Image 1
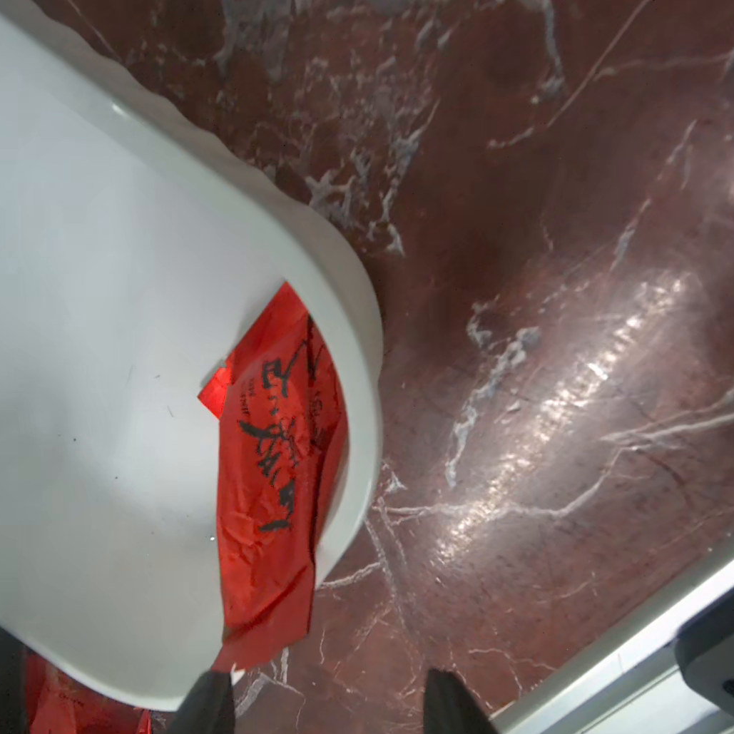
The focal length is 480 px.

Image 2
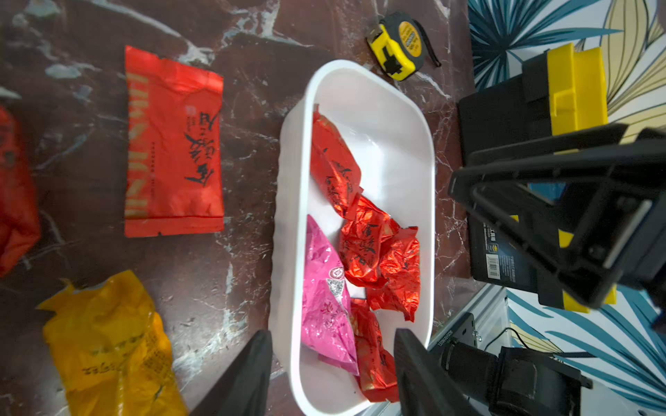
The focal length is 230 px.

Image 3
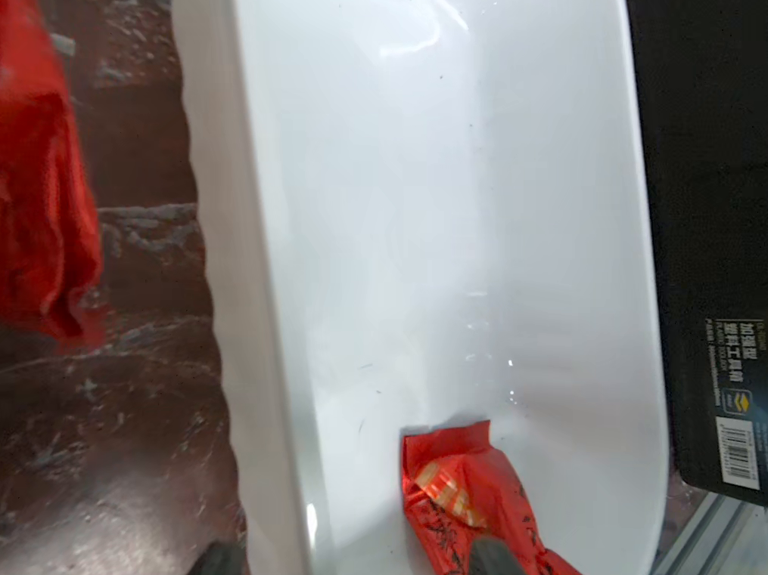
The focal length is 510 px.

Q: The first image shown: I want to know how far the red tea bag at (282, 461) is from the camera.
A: 12 cm.
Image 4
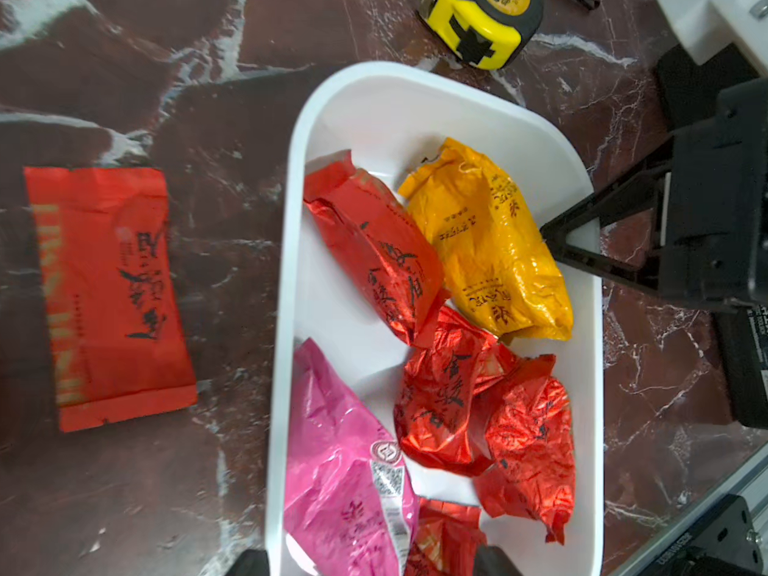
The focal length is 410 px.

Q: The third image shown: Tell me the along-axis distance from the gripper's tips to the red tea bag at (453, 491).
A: 8 cm.
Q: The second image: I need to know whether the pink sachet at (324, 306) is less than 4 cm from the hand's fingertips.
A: No.
